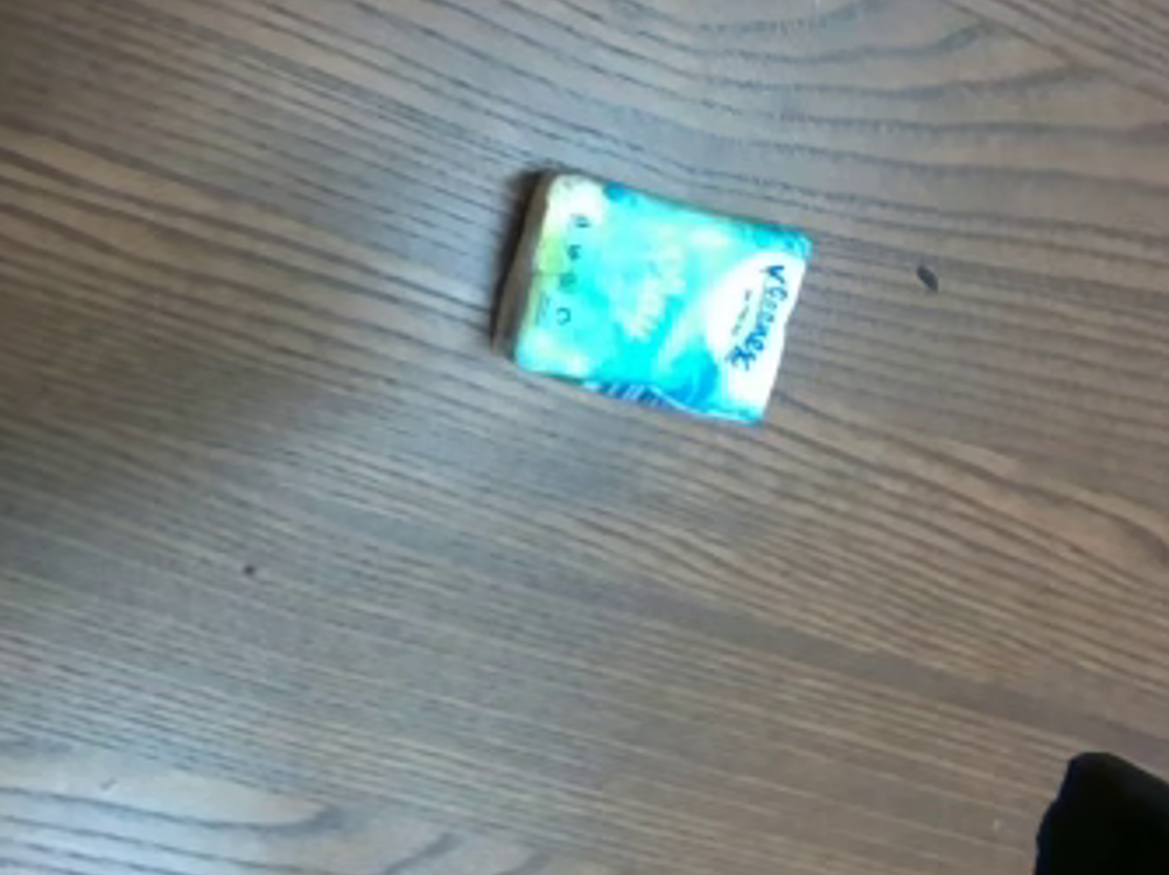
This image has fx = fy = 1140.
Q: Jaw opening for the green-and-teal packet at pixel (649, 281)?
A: The green-and-teal packet at pixel (649, 281): about 2.1 inches.
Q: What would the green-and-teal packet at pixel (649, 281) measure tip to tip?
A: I'd guess 2.9 inches.
